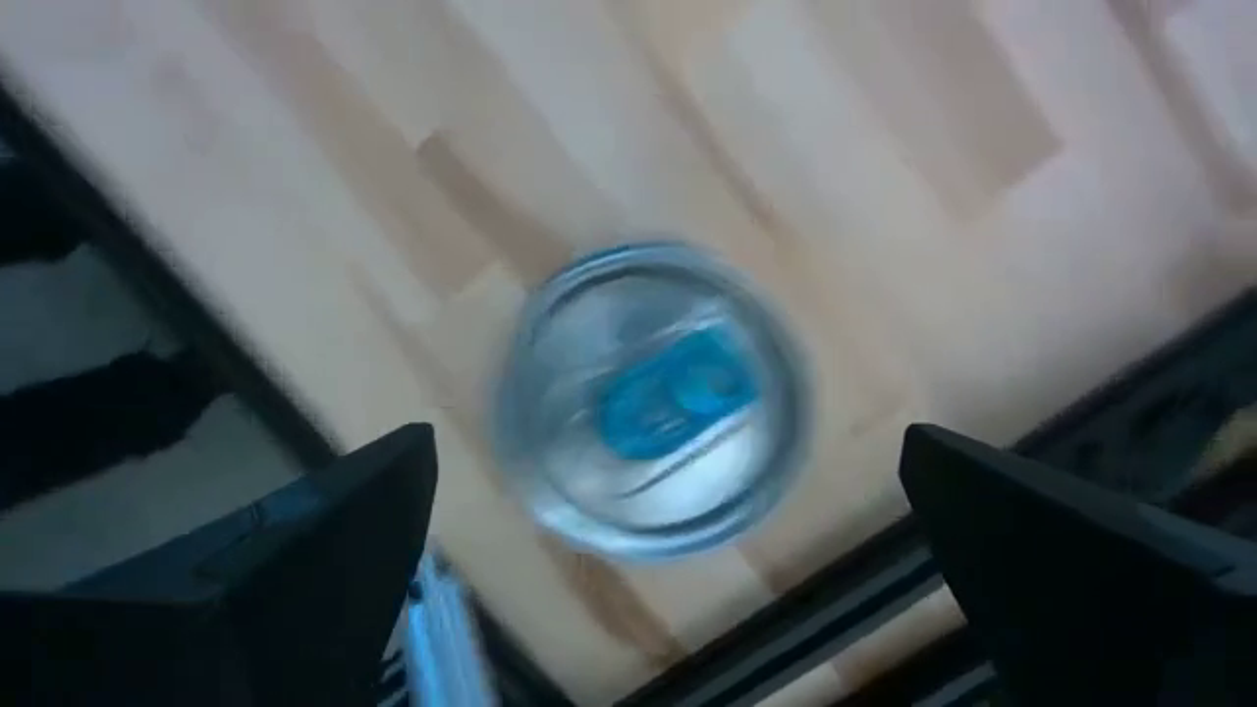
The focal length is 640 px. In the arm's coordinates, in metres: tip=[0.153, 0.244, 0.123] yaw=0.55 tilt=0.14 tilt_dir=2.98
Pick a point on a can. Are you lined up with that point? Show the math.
Can: pixel (653, 423)
Where the gripper would land: (691, 307)
Offset right in the image ≈ -0.013 m
Offset up in the image ≈ -0.044 m
Image right, in the arm's axes = (cos(yaw), sin(yaw)) = (cos(0.55), sin(0.55)) = (0.853, 0.523)
Image up, in the arm's axes = (-sin(yaw), cos(yaw)) = (-0.523, 0.853)
Move = offset right × image right + offset up × image up = -0.013 × (0.853, 0.523) + (-0.044) × (-0.523, 0.853) = (0.012, -0.044) m
New position = tip + move = (0.153, 0.244) + (0.012, -0.044) = (0.165, 0.200) m
Length of the move = √(0.012² + (-0.044)²) = 0.046 m
Lined up (within 0.02 m)? 0.046 ≥ 0.02, so no
